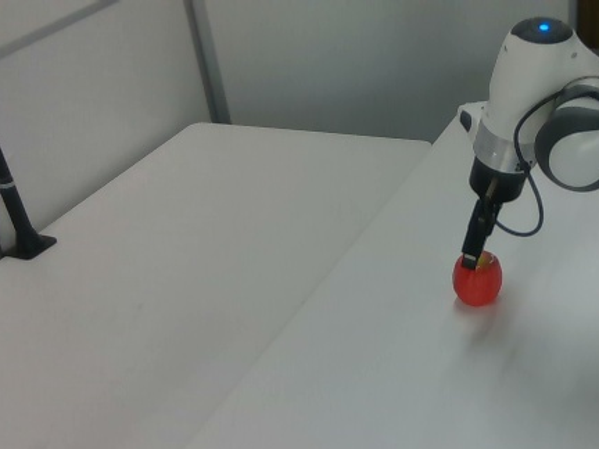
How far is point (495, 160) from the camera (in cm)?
107.9
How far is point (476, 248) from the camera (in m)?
1.155
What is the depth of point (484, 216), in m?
1.129
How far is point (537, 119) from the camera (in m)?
1.038
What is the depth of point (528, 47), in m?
0.970
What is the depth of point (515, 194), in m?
1.133
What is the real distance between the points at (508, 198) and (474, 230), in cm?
6.1
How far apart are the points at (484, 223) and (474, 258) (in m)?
0.082
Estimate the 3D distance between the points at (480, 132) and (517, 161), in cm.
6.1
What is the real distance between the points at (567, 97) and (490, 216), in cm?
21.6
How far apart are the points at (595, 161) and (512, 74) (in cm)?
15.2
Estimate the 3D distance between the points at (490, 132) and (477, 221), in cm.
12.2
